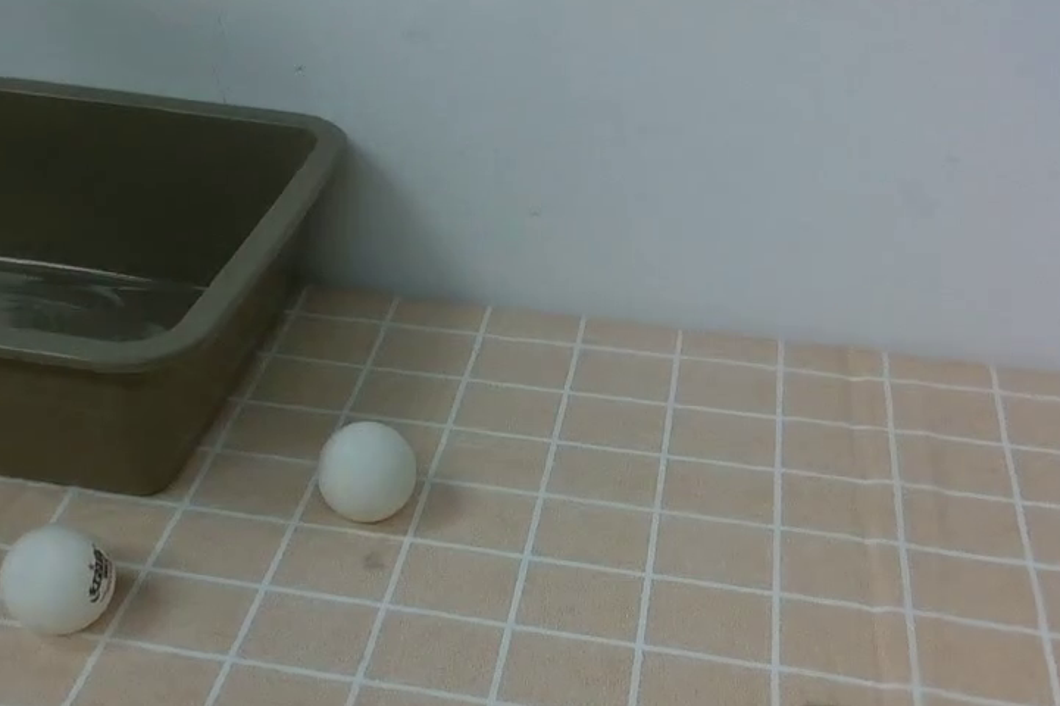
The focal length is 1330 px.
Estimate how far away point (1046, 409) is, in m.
0.601
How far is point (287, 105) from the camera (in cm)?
64.4
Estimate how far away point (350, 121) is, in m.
0.640
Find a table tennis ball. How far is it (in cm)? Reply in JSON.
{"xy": [59, 571], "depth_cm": 47.0}
